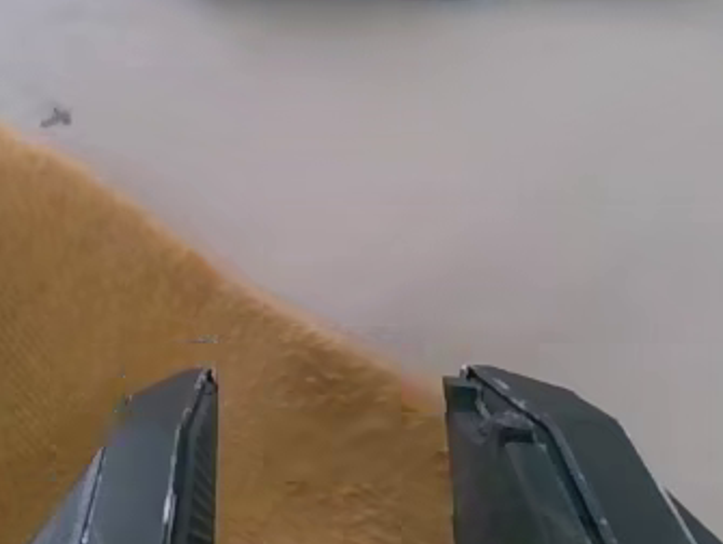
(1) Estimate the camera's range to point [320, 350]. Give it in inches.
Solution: 5.8 inches.
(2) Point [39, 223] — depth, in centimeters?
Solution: 15.9 centimeters.
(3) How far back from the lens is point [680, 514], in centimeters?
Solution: 6.8 centimeters.
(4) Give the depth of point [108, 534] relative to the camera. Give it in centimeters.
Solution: 6.4 centimeters.
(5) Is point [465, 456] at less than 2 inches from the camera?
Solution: No.
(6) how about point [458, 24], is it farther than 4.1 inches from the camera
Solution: Yes.
